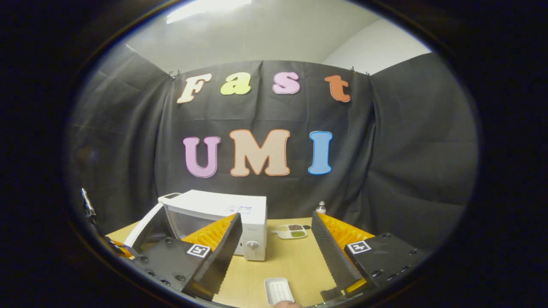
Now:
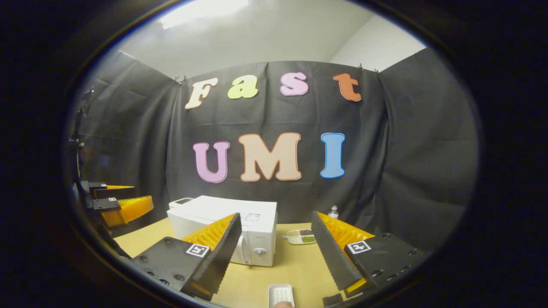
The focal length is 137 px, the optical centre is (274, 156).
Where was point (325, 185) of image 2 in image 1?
[313, 182]
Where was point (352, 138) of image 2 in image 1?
[339, 137]
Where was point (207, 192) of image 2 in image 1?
[196, 186]
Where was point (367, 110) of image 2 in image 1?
[355, 111]
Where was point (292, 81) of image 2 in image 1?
[284, 80]
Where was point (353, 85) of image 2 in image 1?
[344, 87]
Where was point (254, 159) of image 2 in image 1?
[244, 154]
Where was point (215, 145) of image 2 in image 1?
[206, 140]
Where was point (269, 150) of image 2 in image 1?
[259, 146]
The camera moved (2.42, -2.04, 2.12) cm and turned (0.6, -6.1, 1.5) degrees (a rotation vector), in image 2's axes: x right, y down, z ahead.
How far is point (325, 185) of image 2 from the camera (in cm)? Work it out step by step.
In image 1: (313, 182)
Lens distortion: too large to triangulate
Depth by eye: about 80.4 cm
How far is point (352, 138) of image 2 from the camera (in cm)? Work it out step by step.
In image 1: (339, 137)
Lens distortion: too large to triangulate
Depth by eye: about 79.0 cm
